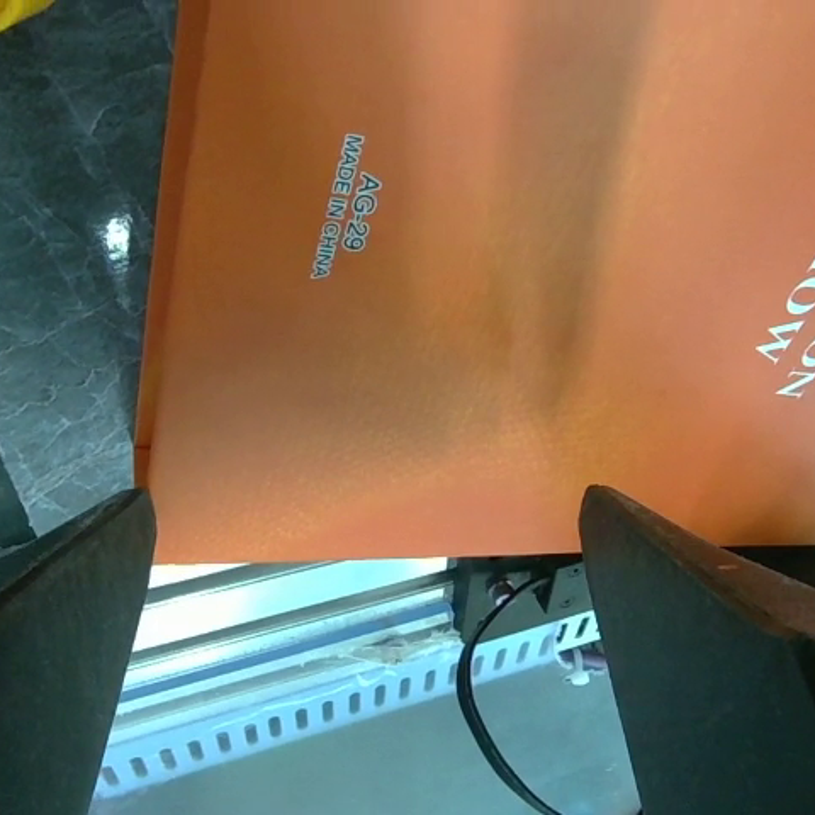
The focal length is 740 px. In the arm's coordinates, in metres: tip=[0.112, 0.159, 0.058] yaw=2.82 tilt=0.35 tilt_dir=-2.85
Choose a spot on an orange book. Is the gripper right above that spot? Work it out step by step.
Orange book: pixel (642, 247)
Going straight down, the gripper lands at: (345, 447)
Offset right in the picture: about 0.061 m
Offset up in the picture: about 0.041 m
Picture right, in the arm's axes = (cos(yaw), sin(yaw)) = (cos(2.82), sin(2.82)) = (-0.949, 0.316)
Picture up, in the arm's axes = (-sin(yaw), cos(yaw)) = (-0.316, -0.949)
Move = offset right * picture right + offset up * picture up = 0.061 * (-0.949, 0.316) + 0.041 * (-0.316, -0.949) = (-0.071, -0.020) m
New position = tip + move = (0.112, 0.159) + (-0.071, -0.020) = (0.041, 0.139) m
Length of the move = sqrt((-0.071)^2 + (-0.020)^2) = 0.074 m
Lined up (within 0.02 m)? 0.074 >= 0.02, so no
